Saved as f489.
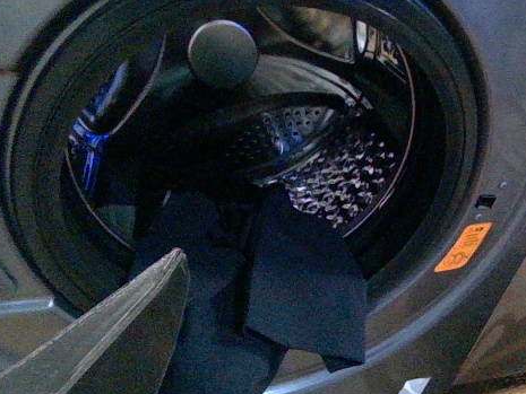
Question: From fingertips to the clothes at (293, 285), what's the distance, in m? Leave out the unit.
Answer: 0.343

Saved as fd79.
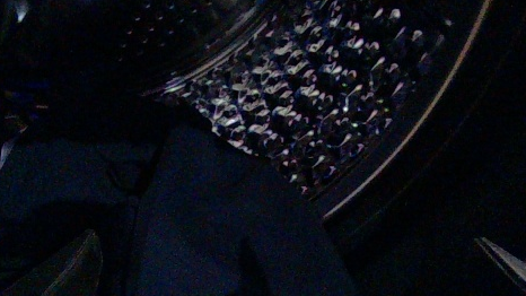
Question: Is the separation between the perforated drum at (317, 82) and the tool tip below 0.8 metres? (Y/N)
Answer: Y.

